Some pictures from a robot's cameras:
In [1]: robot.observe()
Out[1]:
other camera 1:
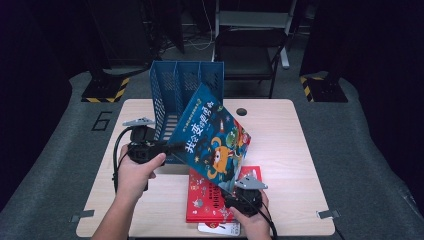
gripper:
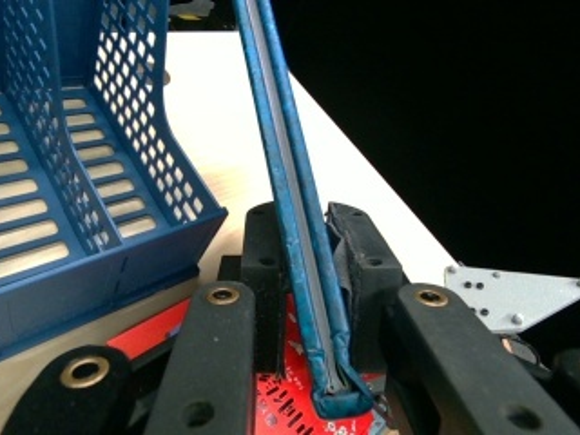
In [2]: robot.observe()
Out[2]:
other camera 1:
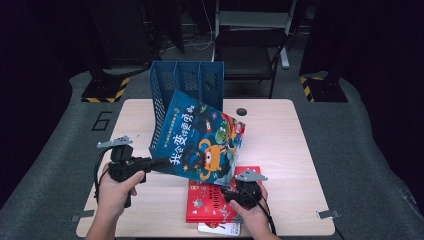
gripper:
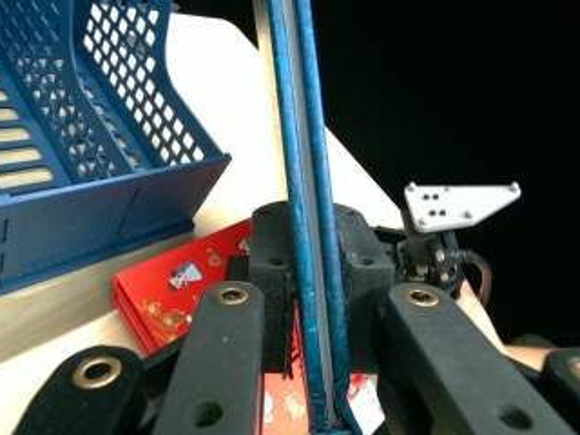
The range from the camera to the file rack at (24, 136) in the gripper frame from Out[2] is 33.3 cm.
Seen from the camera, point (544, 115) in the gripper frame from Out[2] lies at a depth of 103.4 cm.
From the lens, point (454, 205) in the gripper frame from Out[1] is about 123.9 cm away.
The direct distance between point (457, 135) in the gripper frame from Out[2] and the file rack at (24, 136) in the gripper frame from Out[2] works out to 112.3 cm.
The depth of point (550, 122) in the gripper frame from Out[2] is 103.1 cm.
